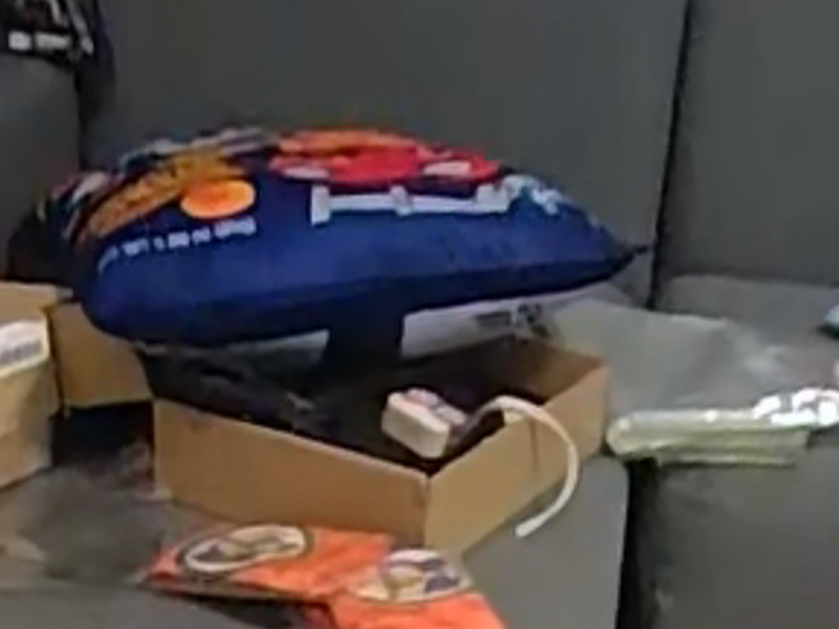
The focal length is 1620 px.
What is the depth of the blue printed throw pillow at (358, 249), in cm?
115.8
